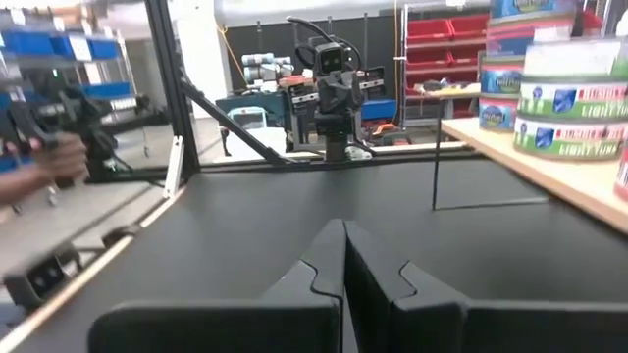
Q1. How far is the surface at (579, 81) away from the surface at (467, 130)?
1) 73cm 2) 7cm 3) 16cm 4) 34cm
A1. 3

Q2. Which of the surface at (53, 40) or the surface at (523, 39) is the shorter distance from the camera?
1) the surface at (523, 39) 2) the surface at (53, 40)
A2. 1

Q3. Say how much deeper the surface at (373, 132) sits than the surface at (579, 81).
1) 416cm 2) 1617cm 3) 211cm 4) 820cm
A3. 3

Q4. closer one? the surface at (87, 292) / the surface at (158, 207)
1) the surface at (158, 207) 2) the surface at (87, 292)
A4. 2

